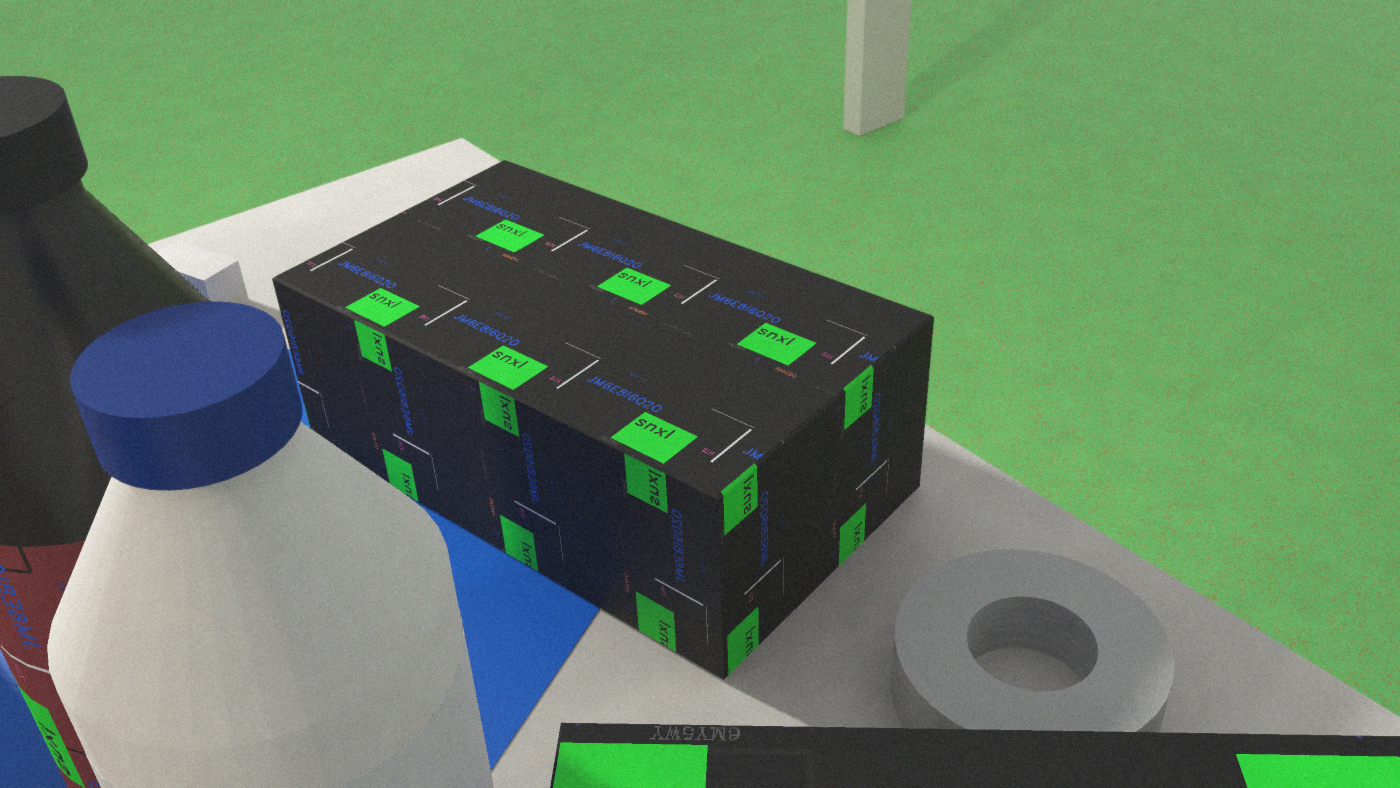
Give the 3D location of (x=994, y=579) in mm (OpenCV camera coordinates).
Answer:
(77, 49, 349)

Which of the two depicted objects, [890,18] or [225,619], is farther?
[890,18]

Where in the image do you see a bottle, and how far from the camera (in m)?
[251,582], 0.196 m

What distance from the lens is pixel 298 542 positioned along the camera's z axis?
20.0 cm

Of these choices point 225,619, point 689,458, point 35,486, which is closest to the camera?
point 225,619

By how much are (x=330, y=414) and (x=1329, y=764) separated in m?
0.295

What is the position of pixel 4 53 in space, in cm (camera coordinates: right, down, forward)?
(-167.8, -82.1, 320.5)

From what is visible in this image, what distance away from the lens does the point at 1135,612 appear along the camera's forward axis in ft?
1.108

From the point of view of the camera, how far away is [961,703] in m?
0.316

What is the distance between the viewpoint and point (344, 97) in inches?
115.12

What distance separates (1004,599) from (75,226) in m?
0.233

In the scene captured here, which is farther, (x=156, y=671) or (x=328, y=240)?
(x=328, y=240)

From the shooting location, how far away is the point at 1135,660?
12.78 inches

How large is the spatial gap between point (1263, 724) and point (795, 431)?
0.138m

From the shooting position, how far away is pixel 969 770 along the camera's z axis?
0.880 feet

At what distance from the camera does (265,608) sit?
0.645 ft

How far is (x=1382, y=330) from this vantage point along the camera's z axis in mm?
2061

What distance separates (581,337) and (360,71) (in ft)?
9.413
